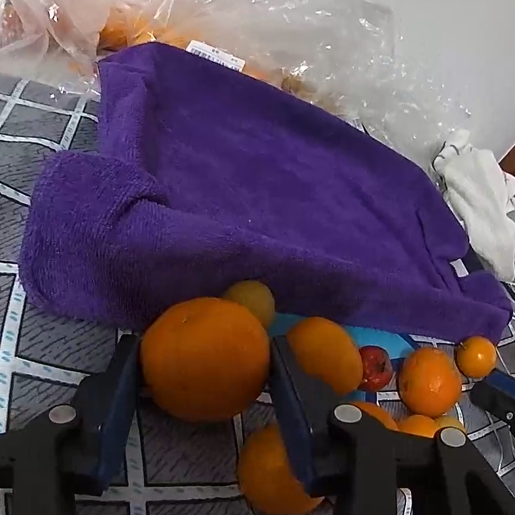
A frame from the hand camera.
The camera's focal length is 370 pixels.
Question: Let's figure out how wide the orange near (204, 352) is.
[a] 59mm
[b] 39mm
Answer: [b] 39mm

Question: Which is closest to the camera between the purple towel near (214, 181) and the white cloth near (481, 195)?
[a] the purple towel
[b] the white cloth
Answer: [a] the purple towel

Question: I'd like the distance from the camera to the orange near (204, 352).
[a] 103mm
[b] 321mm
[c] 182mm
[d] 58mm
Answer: [a] 103mm

